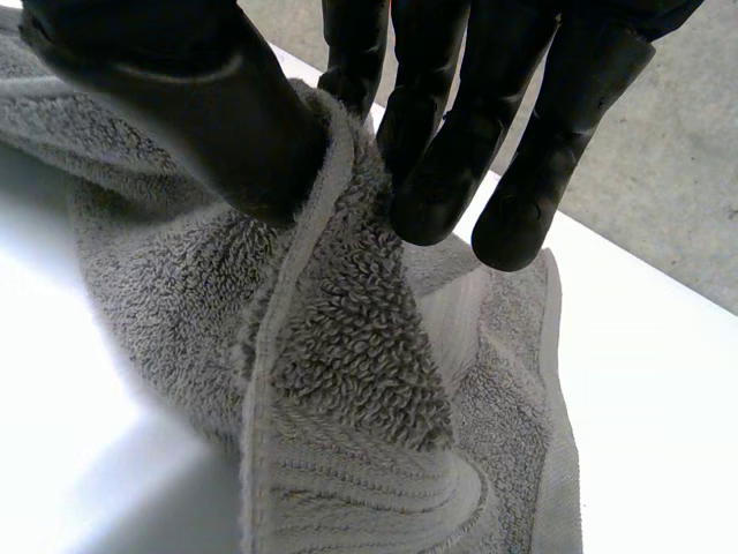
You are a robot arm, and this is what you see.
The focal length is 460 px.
From where the picture was taken, the surface at (600,217) is about 0.637 m away.
The distance between the lens and the surface at (698,436) is 0.341 m.
The depth gap between the surface at (663,407) and the farther surface at (706,177) is 0.210 m.
Measured from the camera, the closer of the surface at (714,64) and the surface at (659,478) is the surface at (659,478).
Relative to the camera, the surface at (637,124) sits at a depth of 0.582 m.
Going straight from the surface at (637,124) to the surface at (600,217) covers 0.128 m.
